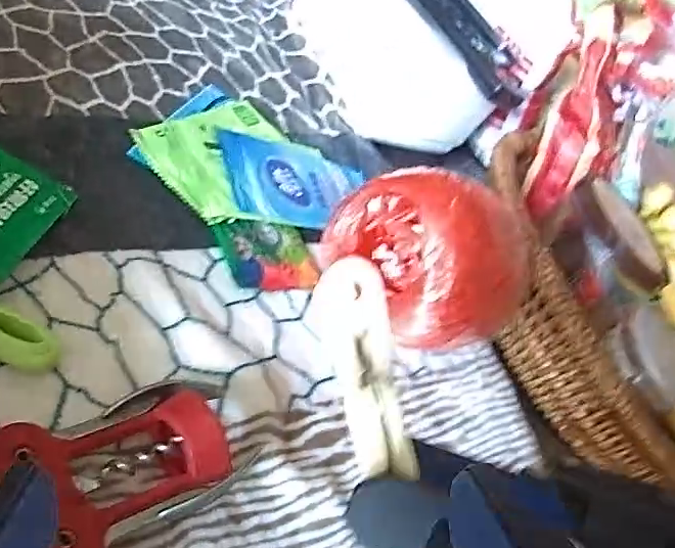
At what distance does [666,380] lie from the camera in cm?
36.6

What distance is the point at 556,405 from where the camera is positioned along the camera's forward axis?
0.398 metres

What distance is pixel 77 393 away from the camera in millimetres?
229

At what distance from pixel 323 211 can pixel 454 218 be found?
0.341 feet

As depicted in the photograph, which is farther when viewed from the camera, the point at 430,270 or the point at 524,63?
the point at 524,63

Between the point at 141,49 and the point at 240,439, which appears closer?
the point at 240,439

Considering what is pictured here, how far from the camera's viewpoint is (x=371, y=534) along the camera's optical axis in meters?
0.141

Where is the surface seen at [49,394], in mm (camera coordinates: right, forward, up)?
(-110, 221, -46)

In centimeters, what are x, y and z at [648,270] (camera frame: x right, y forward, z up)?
(20.7, 38.2, 0.4)

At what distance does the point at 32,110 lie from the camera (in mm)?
301

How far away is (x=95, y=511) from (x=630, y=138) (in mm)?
493

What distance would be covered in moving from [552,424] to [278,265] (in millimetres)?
227

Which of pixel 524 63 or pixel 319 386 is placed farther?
pixel 524 63

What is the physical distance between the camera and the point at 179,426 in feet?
0.712

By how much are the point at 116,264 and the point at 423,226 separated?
14.6 cm

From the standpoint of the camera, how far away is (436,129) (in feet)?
1.609

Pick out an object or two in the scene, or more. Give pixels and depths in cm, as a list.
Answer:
- wicker basket (594,383): 34.3 cm
- orange twine ball (431,261): 29.4 cm
- red corkscrew (124,465): 21.3 cm

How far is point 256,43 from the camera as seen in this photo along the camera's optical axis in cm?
47.0
